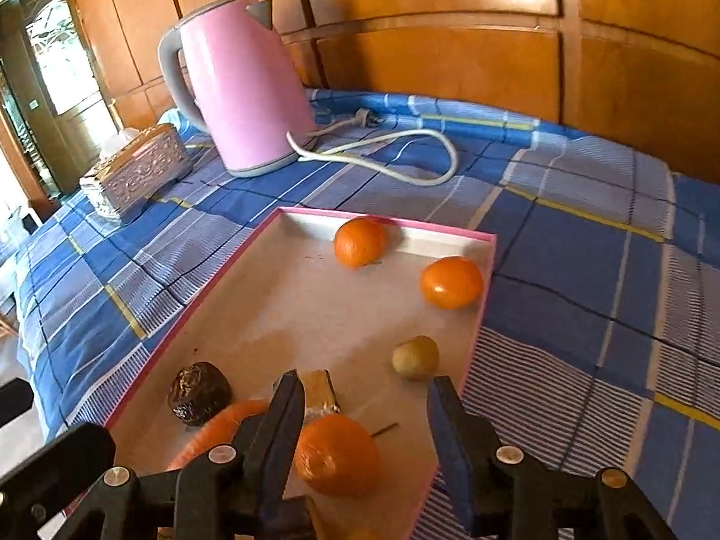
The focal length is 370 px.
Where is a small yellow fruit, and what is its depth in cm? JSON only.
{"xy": [417, 356], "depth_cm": 19.8}
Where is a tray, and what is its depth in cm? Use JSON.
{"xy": [282, 305], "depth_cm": 27.0}
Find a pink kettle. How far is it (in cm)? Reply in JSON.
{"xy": [249, 96], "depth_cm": 38.9}
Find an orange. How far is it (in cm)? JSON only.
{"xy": [338, 460], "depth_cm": 15.1}
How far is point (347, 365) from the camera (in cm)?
22.4
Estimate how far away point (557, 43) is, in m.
0.31
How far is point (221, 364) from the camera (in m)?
0.24
